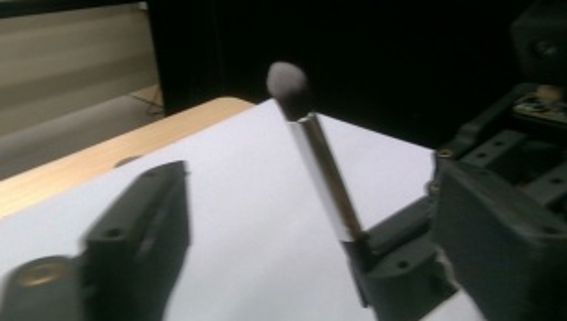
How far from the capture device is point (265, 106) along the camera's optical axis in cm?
61.9

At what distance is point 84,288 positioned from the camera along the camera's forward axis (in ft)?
0.21

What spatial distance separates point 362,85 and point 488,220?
3.570ft

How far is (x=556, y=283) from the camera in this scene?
0.225 ft

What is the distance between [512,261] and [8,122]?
1.67 metres

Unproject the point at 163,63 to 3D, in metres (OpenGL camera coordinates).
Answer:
(-0.421, 0.340, -1.394)

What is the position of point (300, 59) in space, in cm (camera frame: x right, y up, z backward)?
(5.1, 31.3, -125.1)

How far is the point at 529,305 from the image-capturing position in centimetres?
7.0

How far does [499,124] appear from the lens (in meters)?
0.18

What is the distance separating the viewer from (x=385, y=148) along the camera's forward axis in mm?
518

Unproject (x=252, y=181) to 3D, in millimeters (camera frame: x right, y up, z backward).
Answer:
(-34, -23, -437)

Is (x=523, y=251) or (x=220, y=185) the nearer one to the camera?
(x=523, y=251)

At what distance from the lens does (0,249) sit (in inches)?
12.83

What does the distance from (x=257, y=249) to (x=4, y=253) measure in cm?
20.9

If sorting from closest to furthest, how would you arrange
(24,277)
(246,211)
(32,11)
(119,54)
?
1. (24,277)
2. (246,211)
3. (32,11)
4. (119,54)

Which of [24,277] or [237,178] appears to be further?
[237,178]

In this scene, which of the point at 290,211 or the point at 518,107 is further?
the point at 290,211

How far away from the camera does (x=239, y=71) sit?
1.48 meters

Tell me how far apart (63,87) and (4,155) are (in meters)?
0.42

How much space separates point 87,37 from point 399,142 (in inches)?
56.60

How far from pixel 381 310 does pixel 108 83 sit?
70.05 inches

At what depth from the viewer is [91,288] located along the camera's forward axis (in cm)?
6.6

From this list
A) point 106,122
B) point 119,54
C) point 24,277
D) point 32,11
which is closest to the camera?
point 24,277
